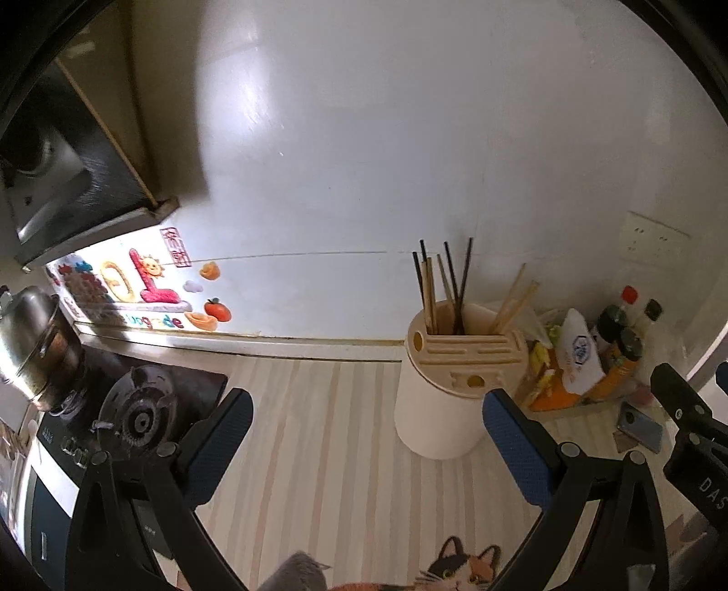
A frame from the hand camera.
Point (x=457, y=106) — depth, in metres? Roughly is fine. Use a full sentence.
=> Point (x=457, y=106) appears at a camera distance of 0.22 metres.
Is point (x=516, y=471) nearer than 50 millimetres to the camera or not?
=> no
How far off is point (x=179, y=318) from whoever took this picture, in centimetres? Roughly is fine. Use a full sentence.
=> The z-distance from the camera to point (x=179, y=318) is 48 centimetres.
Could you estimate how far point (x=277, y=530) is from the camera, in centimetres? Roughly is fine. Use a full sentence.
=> The z-distance from the camera to point (x=277, y=530) is 29 centimetres.
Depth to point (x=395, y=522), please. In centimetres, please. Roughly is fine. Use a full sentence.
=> The distance from the camera to point (x=395, y=522) is 30 centimetres.
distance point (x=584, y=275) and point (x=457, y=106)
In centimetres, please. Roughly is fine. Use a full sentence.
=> The actual distance between point (x=584, y=275) and point (x=457, y=106) is close to 33 centimetres.
